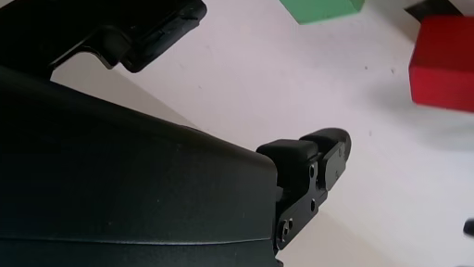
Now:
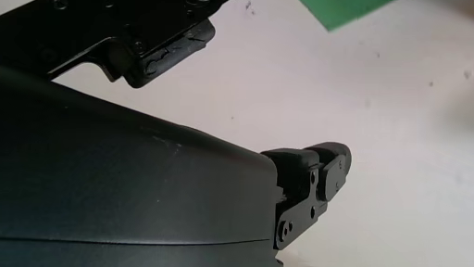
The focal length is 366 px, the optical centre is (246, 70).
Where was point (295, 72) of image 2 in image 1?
[266, 30]
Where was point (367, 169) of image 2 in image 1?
[307, 111]
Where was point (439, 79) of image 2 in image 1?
[372, 67]
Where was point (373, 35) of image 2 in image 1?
[331, 24]
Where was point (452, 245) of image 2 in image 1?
[356, 176]
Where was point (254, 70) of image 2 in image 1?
[233, 18]
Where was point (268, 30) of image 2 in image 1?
out of view
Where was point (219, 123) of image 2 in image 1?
[196, 47]
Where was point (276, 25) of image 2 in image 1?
out of view
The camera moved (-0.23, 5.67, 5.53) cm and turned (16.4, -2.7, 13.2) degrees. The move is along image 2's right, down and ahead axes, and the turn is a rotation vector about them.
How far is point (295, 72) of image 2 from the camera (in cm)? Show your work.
Match in image 1: (266, 30)
Lens distortion: small
Corrected for the turn = (266, 30) rotated by (-16.4, 2.7, -13.2) degrees = (286, 129)
Disparity in y = 129 - 72 = 57 px
Pixels from centre = 129 - 70 = 59 px
Depth = (focal length * move down - pixels from centre * move ahead) / disparity = (366 * 5.67 - 59 * 5.53) / 57 = (2075.22 - 326.27) / 57 = 1748.95 / 57 = 30.7 cm
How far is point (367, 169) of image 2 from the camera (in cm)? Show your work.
Match in image 1: (307, 111)
Lens distortion: small
Corrected for the turn = (307, 111) rotated by (-16.4, 2.7, -13.2) degrees = (351, 205)
Disparity in y = 205 - 169 = 36 px
Pixels from centre = 205 - 70 = 135 px
Depth = (focal length * move down - pixels from centre * move ahead) / disparity = (366 * 5.67 - 135 * 5.53) / 36 = (2075.22 - 746.55) / 36 = 1328.67 / 36 = 36.9 cm
